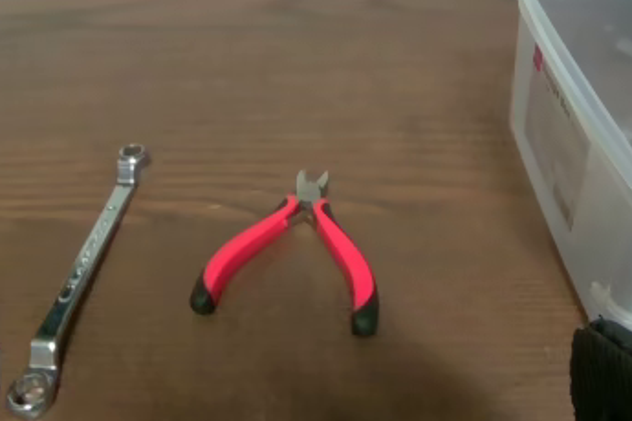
[request] fingers to the pliers near (306, 204) how far
A) 116.1 centimetres
B) 67.7 centimetres
C) 23.0 centimetres
D) 39.4 centimetres
[reply] C) 23.0 centimetres
[request] Forward gap along the gripper's pointing direction between gripper tips and the wrench near (33, 387)?
A) 4.4 centimetres
B) 11.3 centimetres
C) 7.1 centimetres
D) 2.7 centimetres
[reply] B) 11.3 centimetres
[request] teleop check: sideways distance from claw to the wrench near (33, 387)?
A) right: 10.9 centimetres
B) left: 10.9 centimetres
[reply] B) left: 10.9 centimetres
